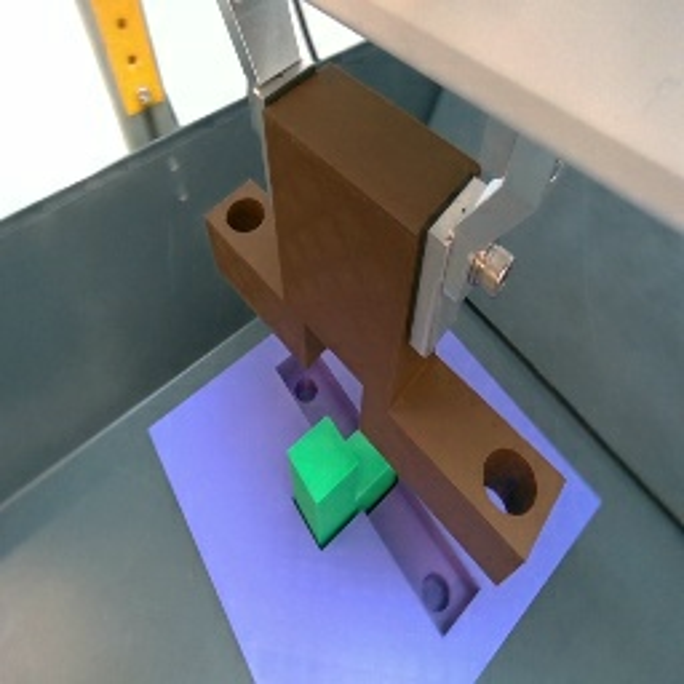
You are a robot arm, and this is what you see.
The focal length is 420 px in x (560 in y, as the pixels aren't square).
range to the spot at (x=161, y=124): 0.359 meters
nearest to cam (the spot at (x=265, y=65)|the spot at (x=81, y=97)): the spot at (x=265, y=65)
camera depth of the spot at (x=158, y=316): 0.361 meters
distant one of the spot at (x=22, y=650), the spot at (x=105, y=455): the spot at (x=105, y=455)
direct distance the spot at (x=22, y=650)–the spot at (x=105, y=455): 0.112 meters
